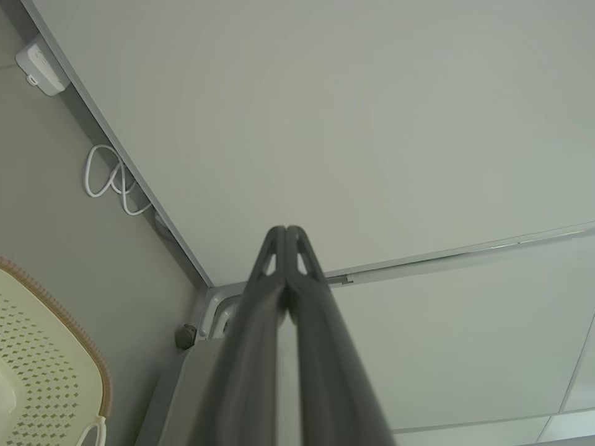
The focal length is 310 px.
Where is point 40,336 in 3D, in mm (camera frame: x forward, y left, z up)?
(402, 351, -156)

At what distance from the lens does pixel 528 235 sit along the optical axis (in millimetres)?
811

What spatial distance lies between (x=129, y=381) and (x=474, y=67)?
969mm

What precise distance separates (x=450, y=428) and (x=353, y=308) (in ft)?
3.392

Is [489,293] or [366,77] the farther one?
[489,293]

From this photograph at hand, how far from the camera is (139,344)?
71.3 cm

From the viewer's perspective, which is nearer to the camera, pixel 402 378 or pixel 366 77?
pixel 366 77

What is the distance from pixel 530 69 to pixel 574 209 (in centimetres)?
41.3

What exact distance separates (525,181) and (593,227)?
0.265 m

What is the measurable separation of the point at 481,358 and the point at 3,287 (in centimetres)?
140.5

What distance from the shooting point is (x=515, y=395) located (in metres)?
1.327

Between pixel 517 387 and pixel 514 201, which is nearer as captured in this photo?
pixel 514 201

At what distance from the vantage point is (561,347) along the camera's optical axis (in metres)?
1.101

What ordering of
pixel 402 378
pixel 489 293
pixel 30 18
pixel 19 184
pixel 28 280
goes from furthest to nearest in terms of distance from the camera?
1. pixel 402 378
2. pixel 489 293
3. pixel 30 18
4. pixel 19 184
5. pixel 28 280

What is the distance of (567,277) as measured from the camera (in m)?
0.893

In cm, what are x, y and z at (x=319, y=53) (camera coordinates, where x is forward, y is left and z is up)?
(56.2, -4.3, 32.3)

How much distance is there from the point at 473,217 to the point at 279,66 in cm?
60.7

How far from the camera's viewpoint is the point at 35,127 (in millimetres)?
565

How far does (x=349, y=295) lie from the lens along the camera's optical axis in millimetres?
974

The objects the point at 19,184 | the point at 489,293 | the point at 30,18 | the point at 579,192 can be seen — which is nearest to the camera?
the point at 19,184

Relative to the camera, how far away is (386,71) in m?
0.580

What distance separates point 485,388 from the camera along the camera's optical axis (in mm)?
1290

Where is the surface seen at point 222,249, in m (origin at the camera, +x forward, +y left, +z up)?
(0.869, 0.214, -0.076)
